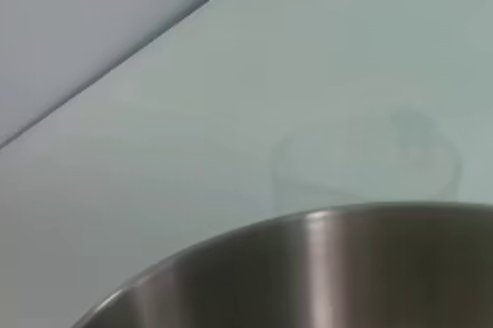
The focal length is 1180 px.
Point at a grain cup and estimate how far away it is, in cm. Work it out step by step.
Pixel: (363, 158)
Edges: (272, 166), (456, 152)
Span in pixels = √((456 - 272)² + (166 - 152)²) = 185 px
True span ≈ 9.3 cm
Distance = focal length · true span / span in pixels = 1180 · 9.3 / 185 = 59.3 cm
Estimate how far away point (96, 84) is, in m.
0.66
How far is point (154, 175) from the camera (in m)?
0.58
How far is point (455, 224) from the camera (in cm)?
39.4
